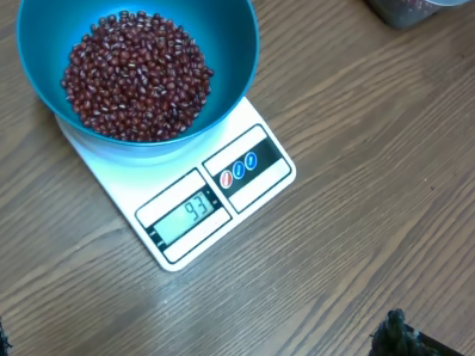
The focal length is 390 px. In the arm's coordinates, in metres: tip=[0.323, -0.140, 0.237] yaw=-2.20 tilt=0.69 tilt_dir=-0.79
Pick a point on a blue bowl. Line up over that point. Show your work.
Blue bowl: at (62, 7)
Where the gripper would land: (155, 302)
Offset right in the picture ≈ -0.081 m
Offset up in the picture ≈ 0.218 m
Picture right, in the arm's axes = (cos(yaw), sin(yaw)) = (cos(-2.20), sin(-2.20)) = (-0.589, -0.808)
Picture up, in the arm's axes = (-sin(yaw), cos(yaw)) = (0.808, -0.589)
Move = offset right · picture right + offset up · picture up = -0.081 · (-0.589, -0.808) + 0.218 · (0.808, -0.589) = (0.224, -0.063) m
Goal = tip + move = (0.323, -0.140) + (0.224, -0.063) = (0.547, -0.203) m
Length of the move = √(0.224² + (-0.063)²) = 0.233 m
Lined up before the move (within 0.02 m)? 0.233 ≥ 0.02, so no
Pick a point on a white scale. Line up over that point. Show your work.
White scale: at (186, 191)
Where the gripper would land: (155, 302)
Offset right in the picture ≈ 0.022 m
Offset up in the picture ≈ 0.092 m
Picture right, in the arm's axes = (cos(yaw), sin(yaw)) = (cos(-2.20), sin(-2.20)) = (-0.589, -0.808)
Picture up, in the arm's axes = (-sin(yaw), cos(yaw)) = (0.808, -0.589)
Move = offset right · picture right + offset up · picture up = 0.022 · (-0.589, -0.808) + 0.092 · (0.808, -0.589) = (0.061, -0.072) m
Goal = tip + move = (0.323, -0.140) + (0.061, -0.072) = (0.384, -0.212) m
Length of the move = √(0.061² + (-0.072)²) = 0.094 m
Lined up before the move (within 0.02 m)? 0.094 ≥ 0.02, so no
